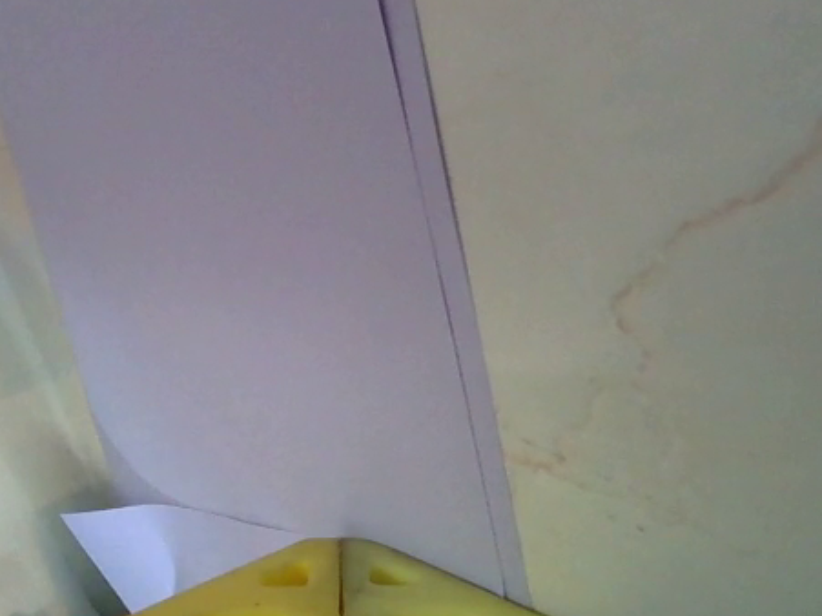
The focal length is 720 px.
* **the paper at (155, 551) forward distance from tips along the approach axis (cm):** 3.7
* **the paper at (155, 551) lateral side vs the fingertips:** left
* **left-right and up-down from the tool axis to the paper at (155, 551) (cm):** 3.7 to the left; 3.3 down
